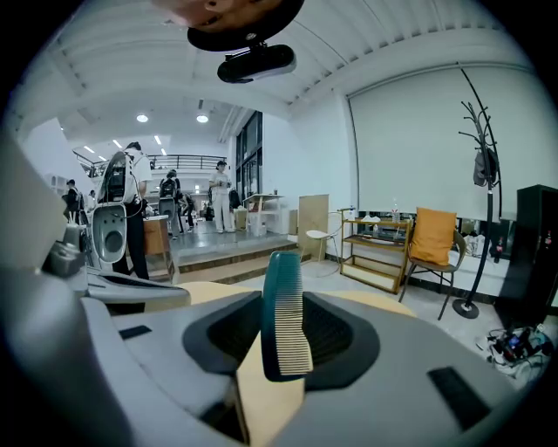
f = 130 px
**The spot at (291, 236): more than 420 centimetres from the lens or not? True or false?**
false

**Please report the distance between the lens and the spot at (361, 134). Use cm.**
145.5 centimetres

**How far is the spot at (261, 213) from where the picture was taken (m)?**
2.270 metres

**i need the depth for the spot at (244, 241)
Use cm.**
206.8 centimetres

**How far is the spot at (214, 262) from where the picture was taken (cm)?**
150.5 centimetres

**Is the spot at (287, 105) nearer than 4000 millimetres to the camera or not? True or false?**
true

